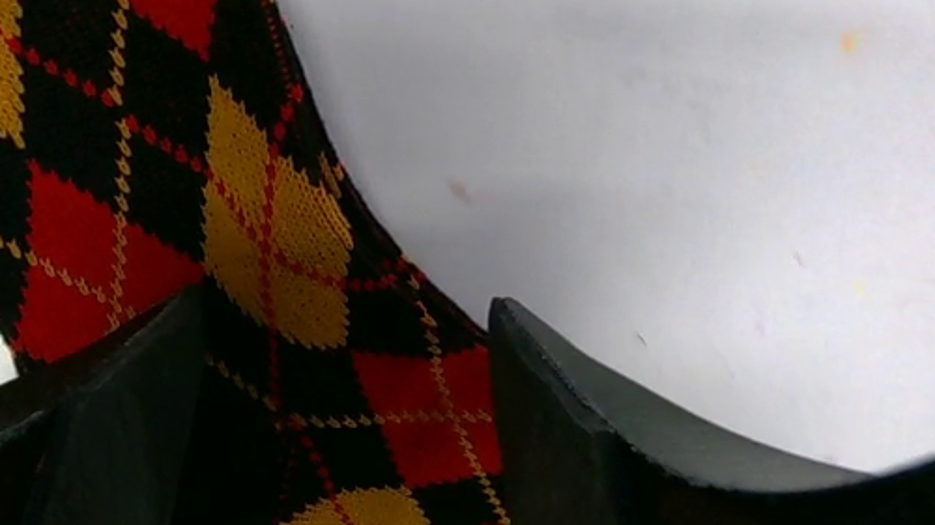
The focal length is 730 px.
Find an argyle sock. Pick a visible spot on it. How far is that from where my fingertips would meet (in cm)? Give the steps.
Where the fingertips would meet: at (344, 310), depth ≈ 14.9 cm
Argyle sock: at (49, 36), depth ≈ 12.6 cm
Forward = object depth − fingertip depth = 12.6 − 14.9 = -2.3 cm
Right of the fingertips ≈ -5.0 cm
Down from the fingertips ≈ -5.0 cm
Distance = √(forward² + right² + down²) = √((-2.3)² + (-5.0)² + (-5.0)²) = 7.4 cm
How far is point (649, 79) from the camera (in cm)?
16.9
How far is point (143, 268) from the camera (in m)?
0.138
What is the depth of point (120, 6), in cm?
12.8
